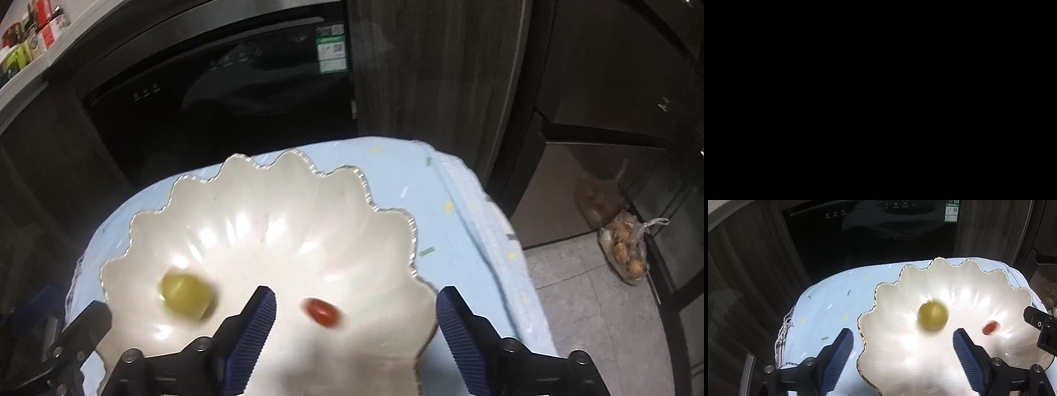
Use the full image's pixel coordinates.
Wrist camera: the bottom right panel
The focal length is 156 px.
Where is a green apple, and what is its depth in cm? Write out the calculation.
Pixel: (933, 316)
Endpoints: (917, 315), (948, 315)
Apparent span = 948 − 917 = 31 px
Real span ≈ 4.8 cm
Distance = focal length × real span ÷ apparent span = 156 × 4.8 ÷ 31 = 24.2 cm
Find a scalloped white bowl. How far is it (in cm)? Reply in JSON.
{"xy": [1016, 294], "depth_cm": 22.3}
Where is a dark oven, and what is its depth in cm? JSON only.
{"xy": [875, 223], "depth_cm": 45.3}
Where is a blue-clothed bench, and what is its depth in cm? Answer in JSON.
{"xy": [828, 298], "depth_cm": 30.7}
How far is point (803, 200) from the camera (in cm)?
35.6
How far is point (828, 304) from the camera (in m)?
0.298
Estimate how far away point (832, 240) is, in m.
0.478
